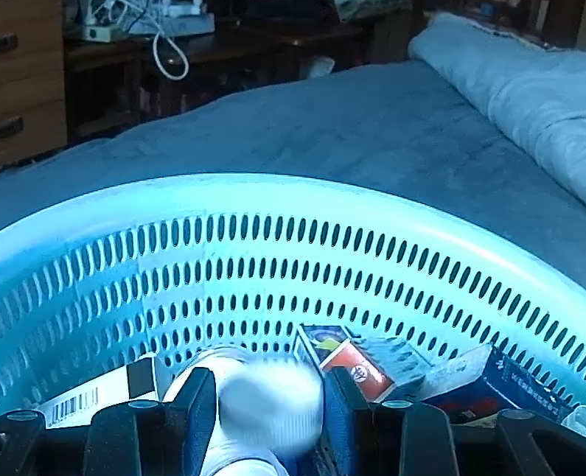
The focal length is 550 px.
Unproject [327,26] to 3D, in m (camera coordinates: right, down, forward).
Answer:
(0.126, -0.745, 1.846)

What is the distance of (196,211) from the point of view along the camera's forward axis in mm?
317

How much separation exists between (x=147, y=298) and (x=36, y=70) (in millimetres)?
1034

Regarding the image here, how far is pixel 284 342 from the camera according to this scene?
34.8cm

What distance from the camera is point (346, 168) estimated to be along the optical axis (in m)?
0.651

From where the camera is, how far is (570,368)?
284 millimetres

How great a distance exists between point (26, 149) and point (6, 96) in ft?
0.480

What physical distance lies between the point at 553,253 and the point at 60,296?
1.657ft

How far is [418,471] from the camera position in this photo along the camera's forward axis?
0.077 m

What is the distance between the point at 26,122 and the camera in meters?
1.153

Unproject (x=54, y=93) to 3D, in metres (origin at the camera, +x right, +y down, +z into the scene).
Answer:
(-0.558, -0.342, 1.181)

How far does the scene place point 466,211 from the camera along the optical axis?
60.6cm

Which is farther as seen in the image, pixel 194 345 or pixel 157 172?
pixel 157 172

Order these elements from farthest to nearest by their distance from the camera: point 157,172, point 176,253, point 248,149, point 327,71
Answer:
point 327,71 > point 248,149 > point 157,172 > point 176,253

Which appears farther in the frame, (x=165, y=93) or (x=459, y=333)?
(x=165, y=93)

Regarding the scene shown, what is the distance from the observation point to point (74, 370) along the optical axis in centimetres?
27.5

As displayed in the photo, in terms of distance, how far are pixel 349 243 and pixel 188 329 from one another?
0.374 ft

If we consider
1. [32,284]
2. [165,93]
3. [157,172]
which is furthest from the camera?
[165,93]

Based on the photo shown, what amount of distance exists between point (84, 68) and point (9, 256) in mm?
1136

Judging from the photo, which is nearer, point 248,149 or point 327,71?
point 248,149

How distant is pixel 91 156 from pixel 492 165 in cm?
52.3

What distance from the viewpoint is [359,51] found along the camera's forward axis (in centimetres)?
201.8

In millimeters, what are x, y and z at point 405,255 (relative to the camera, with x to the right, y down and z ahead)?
(71, 11, 344)
